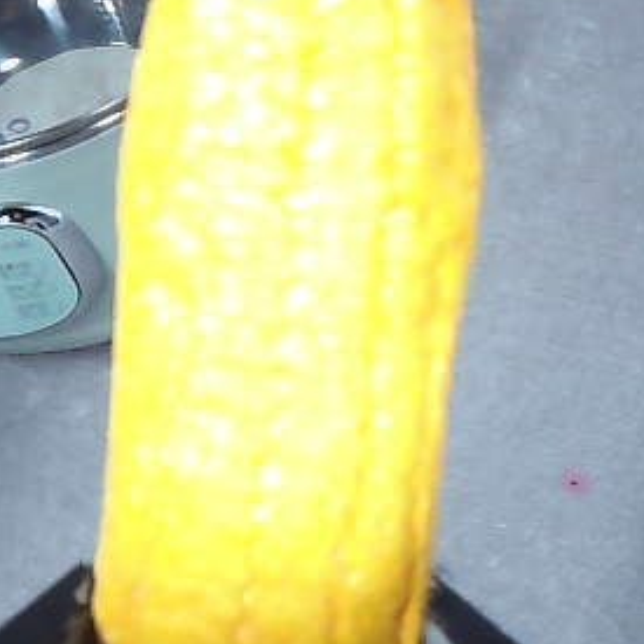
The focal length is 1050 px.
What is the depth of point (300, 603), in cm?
9.9
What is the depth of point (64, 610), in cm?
11.2
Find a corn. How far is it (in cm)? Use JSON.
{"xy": [298, 179], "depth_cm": 9.7}
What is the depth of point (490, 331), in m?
0.443
